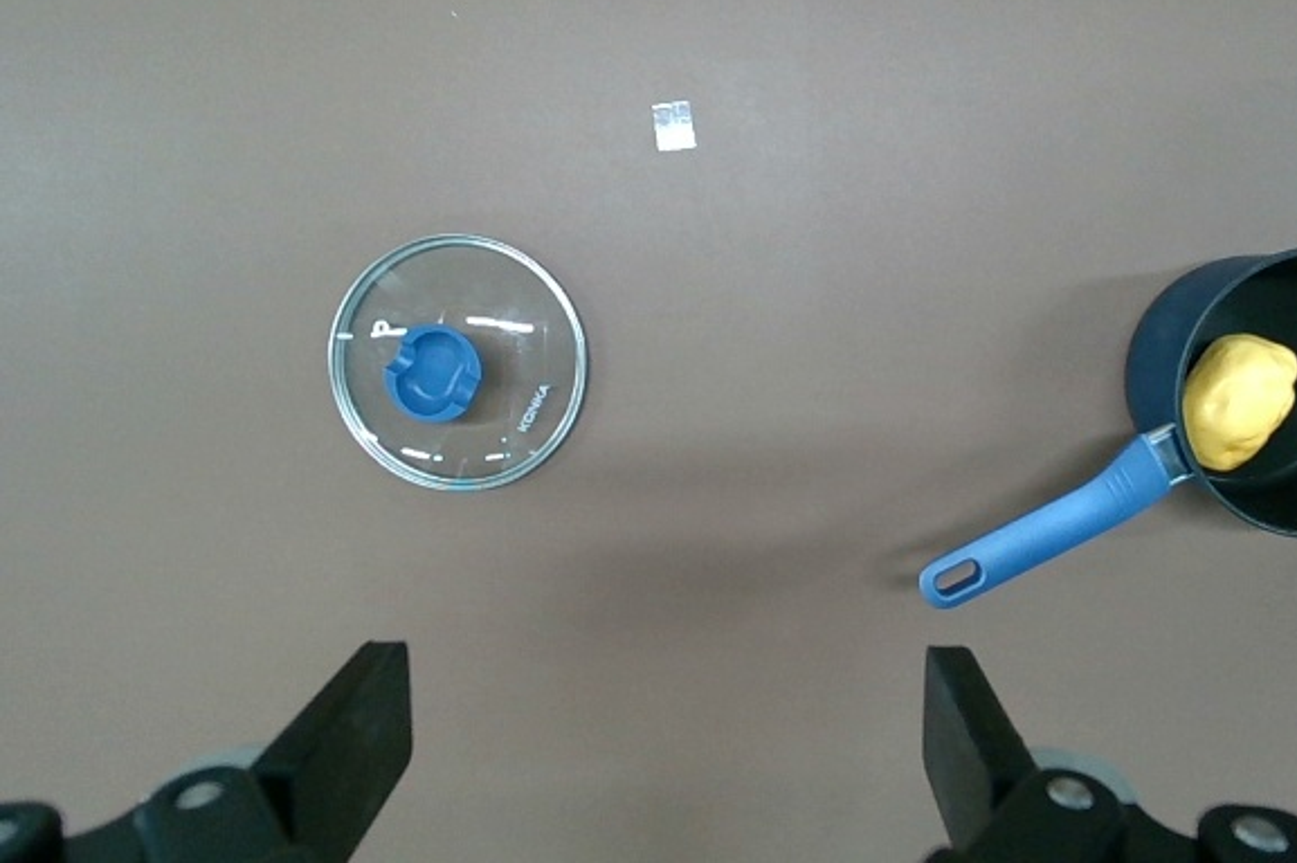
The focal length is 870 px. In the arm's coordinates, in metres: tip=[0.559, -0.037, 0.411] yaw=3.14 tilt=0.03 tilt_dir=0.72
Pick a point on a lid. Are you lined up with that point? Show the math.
Lid: at (457, 340)
Going straight down, the gripper lands at: (725, 359)
Error right in the image ≈ -0.160 m
Error up in the image ≈ 0.023 m
Image right, in the arm's axes = (cos(yaw), sin(yaw)) = (cos(3.14), sin(3.14)) = (-1.000, 0.002)
Image up, in the arm's axes = (-sin(yaw), cos(yaw)) = (-0.002, -1.000)
Move = error right × image right + error up × image up = -0.160 × (-1.000, 0.002) + 0.023 × (-0.002, -1.000) = (0.160, -0.023) m
Goal = tip + move = (0.559, -0.037) + (0.160, -0.023) = (0.719, -0.060) m
Length of the move = √(0.160² + (-0.023)²) = 0.162 m
Lined up (within 0.02 m)? 0.162 ≥ 0.02, so no
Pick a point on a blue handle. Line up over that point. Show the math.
Blue handle: at (1147, 468)
Going straight down, the gripper lands at: (725, 359)
Error right in the image ≈ 0.243 m
Error up in the image ≈ -0.058 m
Image right, in the arm's axes = (cos(yaw), sin(yaw)) = (cos(3.14), sin(3.14)) = (-1.000, 0.002)
Image up, in the arm's axes = (-sin(yaw), cos(yaw)) = (-0.002, -1.000)
Move = error right × image right + error up × image up = 0.243 × (-1.000, 0.002) + (-0.058) × (-0.002, -1.000) = (-0.243, 0.058) m
Goal = tip + move = (0.559, -0.037) + (-0.243, 0.058) = (0.316, 0.021) m
Length of the move = √((-0.243)² + 0.058²) = 0.250 m
Already lined up (within 0.02 m)? 0.250 ≥ 0.02, so no
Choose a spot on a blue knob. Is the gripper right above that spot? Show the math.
Blue knob: at (432, 378)
Going straight down, the gripper lands at: (725, 359)
Error right in the image ≈ -0.176 m
Error up in the image ≈ 0.000 m
Image right, in the arm's axes = (cos(yaw), sin(yaw)) = (cos(3.14), sin(3.14)) = (-1.000, 0.002)
Image up, in the arm's axes = (-sin(yaw), cos(yaw)) = (-0.002, -1.000)
Move = error right × image right + error up × image up = -0.176 × (-1.000, 0.002) + 0.000 × (-0.002, -1.000) = (0.176, 0.000) m
Goal = tip + move = (0.559, -0.037) + (0.176, 0.000) = (0.735, -0.037) m
Length of the move = √(0.176² + 0.000²) = 0.176 m
Lined up (within 0.02 m)? 0.176 ≥ 0.02, so no
